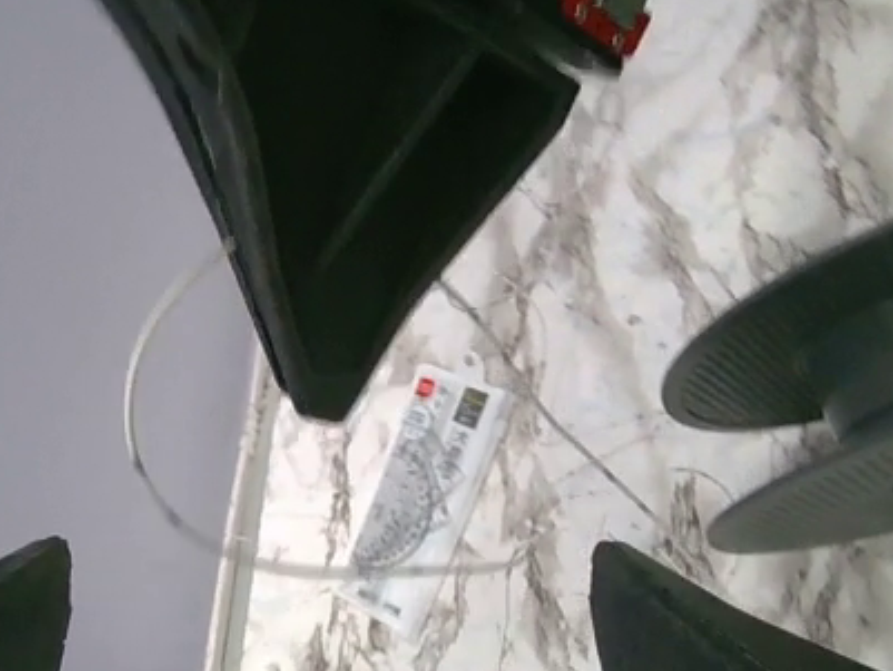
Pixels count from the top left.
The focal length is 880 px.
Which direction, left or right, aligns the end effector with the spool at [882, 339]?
right

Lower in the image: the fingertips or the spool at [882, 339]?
the fingertips

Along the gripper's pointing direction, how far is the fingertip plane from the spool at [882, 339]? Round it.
about 16 cm

